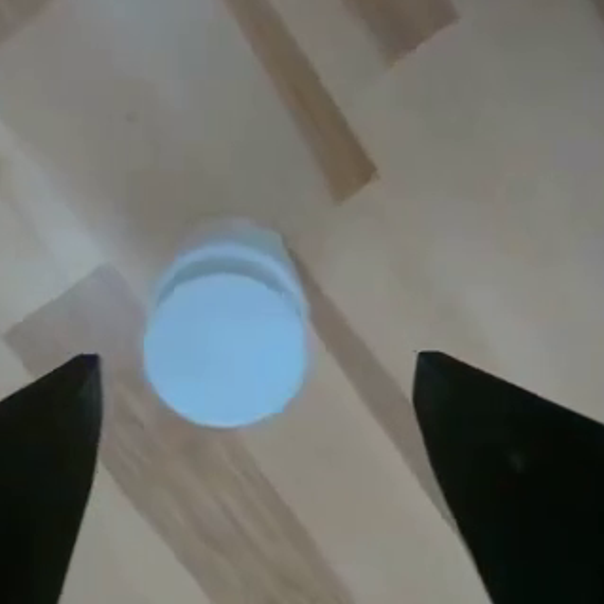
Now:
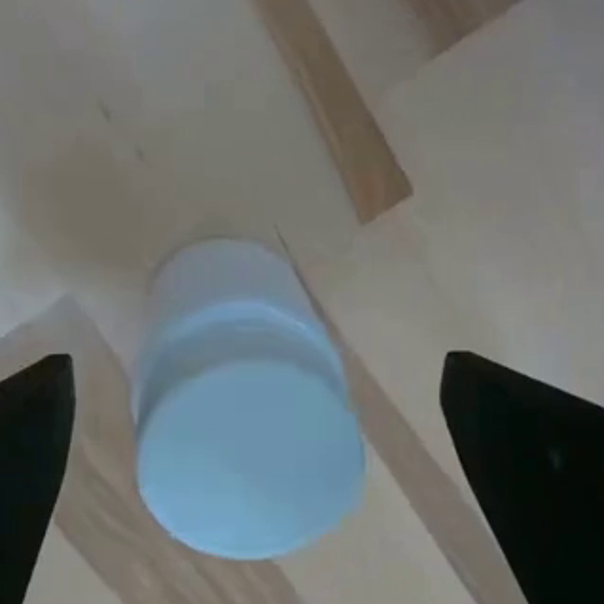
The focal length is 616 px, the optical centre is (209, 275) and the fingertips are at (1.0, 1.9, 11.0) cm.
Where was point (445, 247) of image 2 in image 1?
[408, 220]
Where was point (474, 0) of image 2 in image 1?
[415, 18]
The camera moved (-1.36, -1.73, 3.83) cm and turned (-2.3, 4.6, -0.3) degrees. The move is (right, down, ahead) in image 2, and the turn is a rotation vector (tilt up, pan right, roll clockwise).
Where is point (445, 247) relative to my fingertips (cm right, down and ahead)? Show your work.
Match in image 1: (408, 220)
Lens distortion: small
Corrected for the turn = (408, 220) rotated by (2.3, -4.6, 0.3) degrees = (356, 197)
Parallax in x = 356 - 445 = -89 px
Pixels from centre = 356 - 209 = 147 px
Depth = (focal length × move right - pixels from centre × move ahead) / parallax = (616 × (-1.36) - 147 × 3.83) / (-89) = (-837.76 - 563.01) / (-89) = -1400.77 / (-89) = 15.7 cm
Right of the camera = (x - centre x) × depth / focal length = (445 - 209) × 15.7 / 616 = 6.0 cm
Down from the camera = (y - centre y) × depth / focal length = (247 - 275) × 15.7 / 616 = -0.7 cm
Offset = (right, down, depth) - fingertips = (6.0, -0.7, 15.7) - (1.0, 1.9, 11.0) = (5.0, -2.6, 4.7) cm
Would closing now pinch that exact spot? no
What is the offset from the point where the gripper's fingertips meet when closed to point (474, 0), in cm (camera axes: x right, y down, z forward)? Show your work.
Match in image 1: (415, 18)
Lens distortion: small
Corrected for the turn = (415, 18) rotated by (2.3, -4.6, 0.3) degrees = (366, -4)
Parallax in x = 366 - 474 = -108 px
Pixels from centre = 366 - 209 = 157 px
Depth = (focal length × move right - pixels from centre × move ahead) / parallax = (616 × (-1.36) - 157 × 3.83) / (-108) = (-837.76 - 601.31) / (-108) = -1439.07 / (-108) = 13.3 cm
Right of the camera = (x - centre x) × depth / focal length = (474 - 209) × 13.3 / 616 = 5.7 cm
Down from the camera = (y - centre y) × depth / focal length = (0 - 275) × 13.3 / 616 = -5.9 cm
Offset = (right, down, depth) - fingertips = (5.7, -5.9, 13.3) - (1.0, 1.9, 11.0) = (4.7, -7.8, 2.3) cm
Would closing now pinch that exact spot? no
